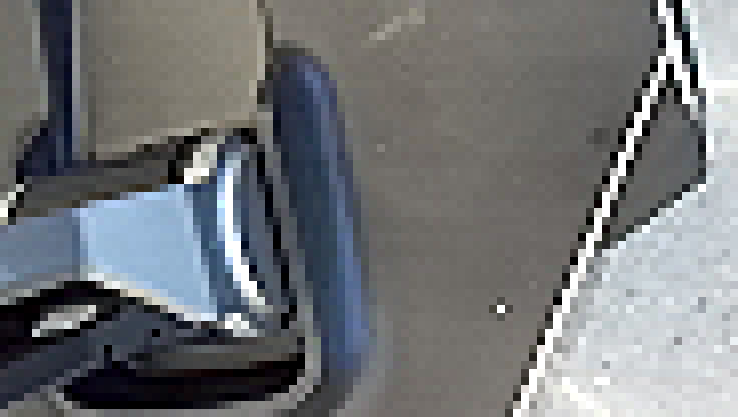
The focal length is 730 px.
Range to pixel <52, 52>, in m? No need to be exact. Approx. 0.55 meters
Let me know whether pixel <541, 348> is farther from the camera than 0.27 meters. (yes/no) Yes
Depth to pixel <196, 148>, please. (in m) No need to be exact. Approx. 0.40 meters
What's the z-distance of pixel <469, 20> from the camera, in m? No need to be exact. Approx. 0.43 meters
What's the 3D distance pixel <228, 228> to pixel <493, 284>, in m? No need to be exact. Approx. 0.15 meters
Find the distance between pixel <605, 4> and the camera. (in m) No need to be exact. Approx. 0.40 meters
